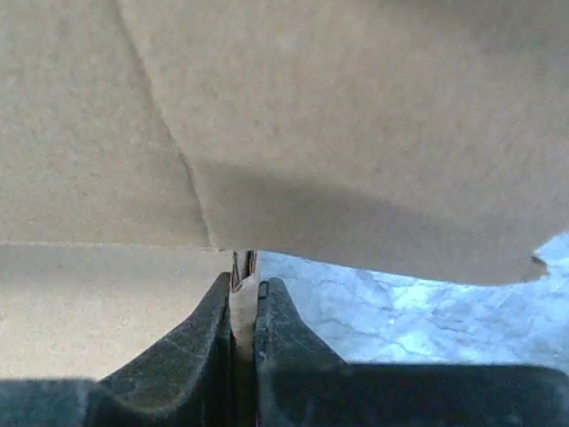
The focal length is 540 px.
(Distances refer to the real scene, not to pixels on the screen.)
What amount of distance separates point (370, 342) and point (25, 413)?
0.560ft

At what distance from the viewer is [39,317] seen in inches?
6.79

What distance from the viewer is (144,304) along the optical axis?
168 mm

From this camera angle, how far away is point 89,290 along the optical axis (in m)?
0.168

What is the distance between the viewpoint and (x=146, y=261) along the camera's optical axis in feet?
0.536

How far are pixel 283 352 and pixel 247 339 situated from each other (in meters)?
0.011

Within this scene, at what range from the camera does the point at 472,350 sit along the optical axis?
193 millimetres

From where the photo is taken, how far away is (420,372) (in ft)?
0.118

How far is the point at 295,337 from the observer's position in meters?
0.097

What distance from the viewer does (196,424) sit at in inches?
2.42

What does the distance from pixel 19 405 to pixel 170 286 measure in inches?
5.30

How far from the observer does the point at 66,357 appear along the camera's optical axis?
0.176 m

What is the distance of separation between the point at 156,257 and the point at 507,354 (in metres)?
0.128

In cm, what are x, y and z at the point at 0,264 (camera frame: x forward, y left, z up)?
(16.9, 9.0, -1.6)

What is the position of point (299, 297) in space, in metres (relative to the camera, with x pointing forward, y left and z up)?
(0.190, -0.005, -0.029)

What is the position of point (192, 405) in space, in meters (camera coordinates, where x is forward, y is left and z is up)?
(0.062, 0.011, -0.022)
